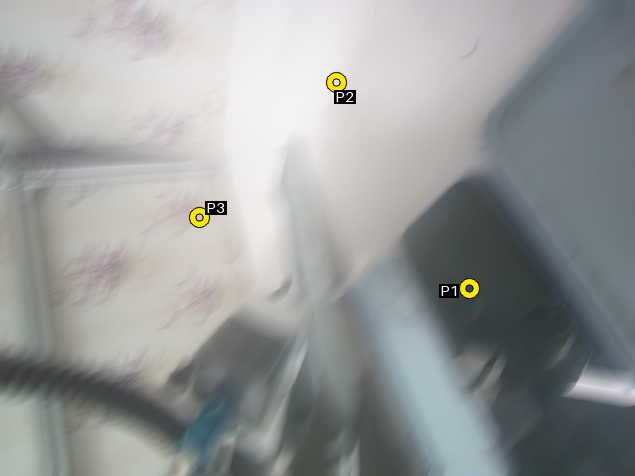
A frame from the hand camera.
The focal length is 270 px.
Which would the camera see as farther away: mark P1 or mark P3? Mark P3
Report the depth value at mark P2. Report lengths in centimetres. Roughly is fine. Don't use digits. Twenty centimetres
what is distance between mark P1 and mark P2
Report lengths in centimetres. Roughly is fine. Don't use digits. Seventeen centimetres
